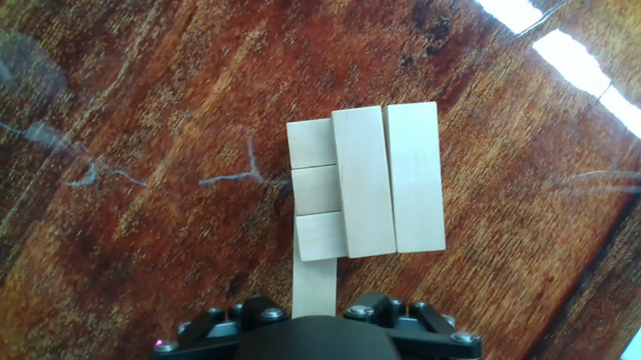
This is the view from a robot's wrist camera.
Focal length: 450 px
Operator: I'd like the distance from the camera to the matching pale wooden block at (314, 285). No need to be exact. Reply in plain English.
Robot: Looks like 257 millimeters.
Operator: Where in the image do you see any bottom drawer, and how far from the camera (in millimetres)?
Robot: I can't spot any bottom drawer.
